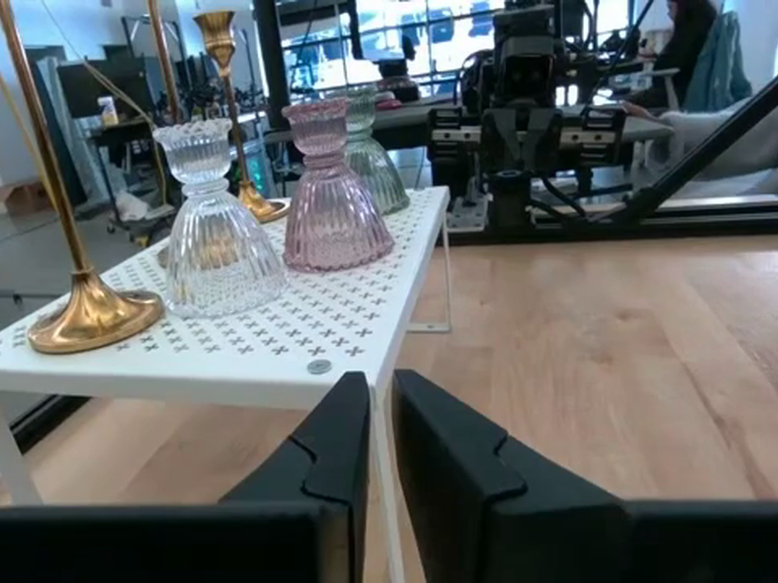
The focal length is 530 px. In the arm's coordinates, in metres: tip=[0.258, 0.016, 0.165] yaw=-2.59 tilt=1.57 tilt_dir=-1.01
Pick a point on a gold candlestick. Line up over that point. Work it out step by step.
Gold candlestick: pixel (102, 316)
Where the gripper would land: below the image
Gap right in the image: about -0.123 m
Gap up in the image: about 0.137 m
Image right, in the arm's axes = (cos(yaw), sin(yaw)) = (cos(-2.59), sin(-2.59)) = (-0.852, -0.524)
Image up, in the arm's axes = (-sin(yaw), cos(yaw)) = (0.524, -0.852)
Move = gap right * image right + gap up * image up = -0.123 * (-0.852, -0.524) + 0.137 * (0.524, -0.852) = (0.177, -0.052) m
Target = tip + move = (0.258, 0.016) + (0.177, -0.052) = (0.435, -0.036) m
Length of the move = sqrt(0.177^2 + (-0.052)^2) = 0.184 m
Lined up already (within 0.02 m)? 0.184 >= 0.02, so no
